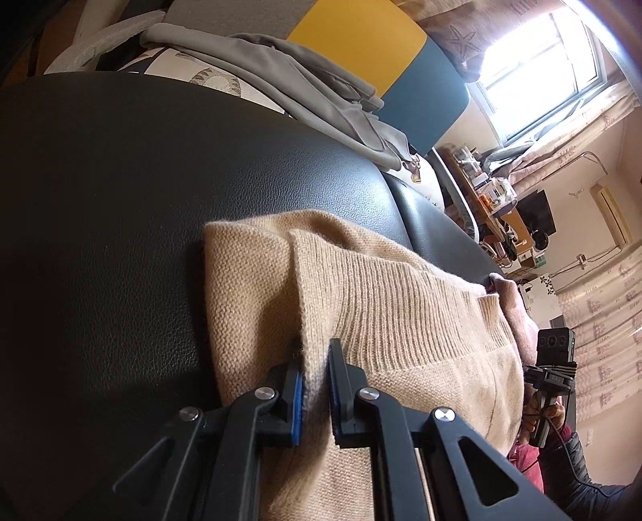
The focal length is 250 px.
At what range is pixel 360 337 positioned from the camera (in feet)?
0.452

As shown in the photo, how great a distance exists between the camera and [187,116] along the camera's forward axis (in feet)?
0.527

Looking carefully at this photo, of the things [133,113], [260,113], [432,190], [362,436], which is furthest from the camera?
[432,190]

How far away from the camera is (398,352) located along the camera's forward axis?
0.144 meters

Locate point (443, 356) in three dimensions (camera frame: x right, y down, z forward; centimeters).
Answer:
(9.7, 5.8, 16.3)

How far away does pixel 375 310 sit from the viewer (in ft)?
0.494

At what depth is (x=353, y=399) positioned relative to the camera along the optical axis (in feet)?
0.266

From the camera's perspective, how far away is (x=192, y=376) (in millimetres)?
101

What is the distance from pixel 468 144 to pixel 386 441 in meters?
1.700

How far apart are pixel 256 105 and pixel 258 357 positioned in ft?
0.866

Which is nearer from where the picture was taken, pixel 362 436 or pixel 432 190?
pixel 362 436

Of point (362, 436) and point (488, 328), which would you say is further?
point (488, 328)

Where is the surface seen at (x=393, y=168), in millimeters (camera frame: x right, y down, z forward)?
(216, -308, 614)

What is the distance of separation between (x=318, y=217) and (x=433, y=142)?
1015mm

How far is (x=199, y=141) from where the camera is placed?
0.159 m

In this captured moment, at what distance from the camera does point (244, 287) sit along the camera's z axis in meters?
0.119

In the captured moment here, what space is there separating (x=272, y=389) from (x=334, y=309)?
6.4cm

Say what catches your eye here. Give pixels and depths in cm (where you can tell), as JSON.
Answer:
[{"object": "bright sunlit window", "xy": [534, 68]}, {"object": "black leather couch", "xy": [120, 200], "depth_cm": 10.7}]
